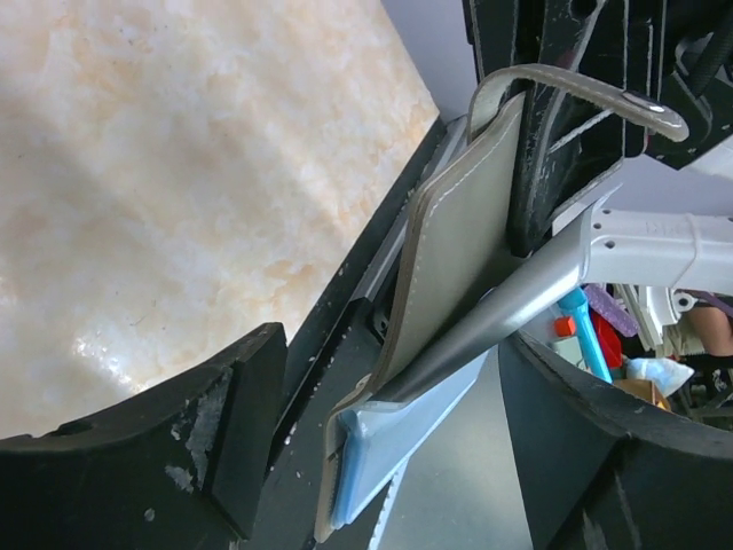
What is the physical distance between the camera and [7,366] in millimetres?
239

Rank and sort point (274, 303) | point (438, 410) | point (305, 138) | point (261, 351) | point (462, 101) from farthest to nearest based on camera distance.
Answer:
point (462, 101) → point (305, 138) → point (274, 303) → point (438, 410) → point (261, 351)

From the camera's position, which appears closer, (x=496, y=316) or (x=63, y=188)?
(x=496, y=316)

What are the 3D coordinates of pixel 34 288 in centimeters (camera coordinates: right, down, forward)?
(-16.7, 0.7, 25.4)

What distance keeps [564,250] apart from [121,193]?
26.2cm

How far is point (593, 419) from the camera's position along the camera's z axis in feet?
0.26

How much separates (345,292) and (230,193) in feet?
0.45

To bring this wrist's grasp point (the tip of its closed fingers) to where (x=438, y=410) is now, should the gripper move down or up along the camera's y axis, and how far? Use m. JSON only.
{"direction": "down", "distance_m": 0.024}

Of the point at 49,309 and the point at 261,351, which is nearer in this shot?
the point at 261,351

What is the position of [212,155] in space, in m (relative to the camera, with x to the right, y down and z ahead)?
(-0.109, -0.085, 0.356)

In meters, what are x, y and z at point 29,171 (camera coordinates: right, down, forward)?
(-0.176, -0.054, 0.263)

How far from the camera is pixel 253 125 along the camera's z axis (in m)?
0.39

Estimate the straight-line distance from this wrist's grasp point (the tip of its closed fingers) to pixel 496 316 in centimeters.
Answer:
3.5

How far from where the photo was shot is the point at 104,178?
0.961 ft

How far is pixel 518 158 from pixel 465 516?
17.81 inches

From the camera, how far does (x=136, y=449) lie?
6.6cm

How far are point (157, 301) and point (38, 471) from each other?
0.27 metres

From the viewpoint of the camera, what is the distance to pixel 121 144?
1.003 ft

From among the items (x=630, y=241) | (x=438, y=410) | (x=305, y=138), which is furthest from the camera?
(x=305, y=138)

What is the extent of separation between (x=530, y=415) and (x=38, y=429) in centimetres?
23.9

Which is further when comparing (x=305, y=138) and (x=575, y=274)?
(x=305, y=138)

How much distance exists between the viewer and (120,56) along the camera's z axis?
0.32m

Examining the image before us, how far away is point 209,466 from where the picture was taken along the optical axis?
9.1cm

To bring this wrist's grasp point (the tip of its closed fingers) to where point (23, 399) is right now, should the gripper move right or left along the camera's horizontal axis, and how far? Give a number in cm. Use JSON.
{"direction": "left", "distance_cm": 17.0}

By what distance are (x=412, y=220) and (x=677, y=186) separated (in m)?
0.68

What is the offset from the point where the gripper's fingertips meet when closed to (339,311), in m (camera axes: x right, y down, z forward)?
(-0.030, 0.012, 0.287)

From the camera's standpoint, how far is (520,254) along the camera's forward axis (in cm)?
15.6
